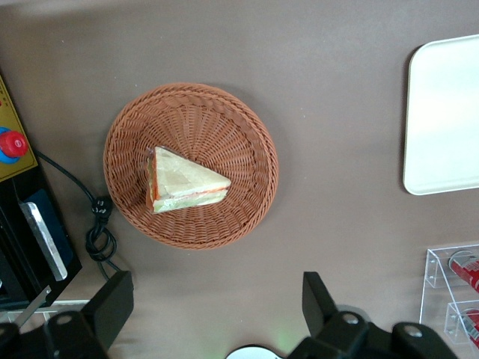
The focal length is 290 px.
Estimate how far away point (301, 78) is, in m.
0.482
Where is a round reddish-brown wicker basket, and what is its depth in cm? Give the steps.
Location: (247, 126)
Opposite edges: (103, 166), (278, 166)
Size in the image = 278 − 103 = 175 px
Physical size ≈ 29.1 cm
Distance = focal length × physical size / size in the image = 290 × 29.1 / 175 = 48.2 cm
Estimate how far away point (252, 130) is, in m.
0.466
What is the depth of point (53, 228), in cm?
53.3
